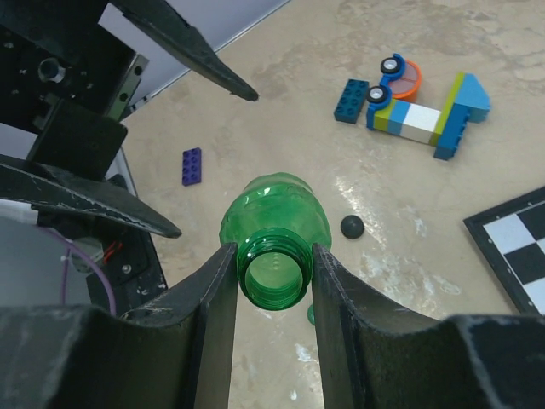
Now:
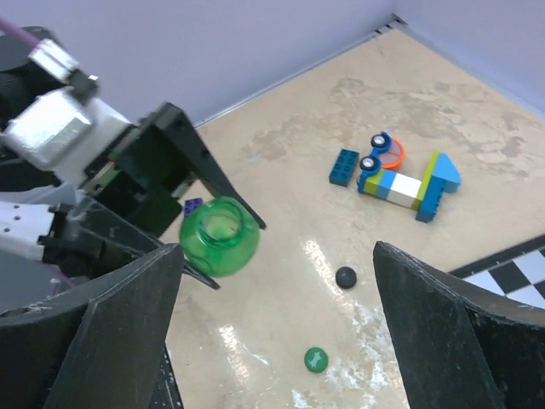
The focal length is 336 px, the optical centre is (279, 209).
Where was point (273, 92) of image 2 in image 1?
[273, 17]
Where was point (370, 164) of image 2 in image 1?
[379, 94]
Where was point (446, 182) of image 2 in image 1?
[472, 110]
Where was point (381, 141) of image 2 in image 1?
[393, 65]
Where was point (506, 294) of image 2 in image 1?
[536, 240]
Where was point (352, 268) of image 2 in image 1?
[360, 216]
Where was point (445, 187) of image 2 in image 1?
[471, 115]
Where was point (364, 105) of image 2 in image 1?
[377, 22]
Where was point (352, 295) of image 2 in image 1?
[359, 245]
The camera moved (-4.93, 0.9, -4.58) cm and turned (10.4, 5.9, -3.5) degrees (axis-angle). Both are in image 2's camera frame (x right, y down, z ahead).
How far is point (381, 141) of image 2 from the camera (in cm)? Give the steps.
Same point in image 1: (393, 65)
Lens distortion: small
Without the rotation = (393, 65) rotated by (-10.4, -5.9, 3.5) degrees = (356, 141)
Disparity in x = 356 - 381 = -25 px
Pixels from centre = 356 - 279 = 77 px
Depth = (focal length × move right - pixels from centre × move ahead) / disparity = (336 × (-4.93) - 77 × (-4.58)) / (-25) = (-1656.48 - (-352.66)) / (-25) = -1303.82 / (-25) = 52.2 cm
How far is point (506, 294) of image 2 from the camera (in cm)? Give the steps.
Same point in image 1: (536, 240)
Lens distortion: small
Without the rotation = (536, 240) rotated by (-10.4, -5.9, 3.5) degrees = (489, 313)
Disparity in y = 313 - 294 = 19 px
Pixels from centre = 313 - 209 = 104 px
Depth = (focal length × move down - pixels from centre × move ahead) / disparity = (336 × 0.9 - 104 × (-4.58)) / 19 = (302.4 - (-476.32)) / 19 = 778.72 / 19 = 41.0 cm
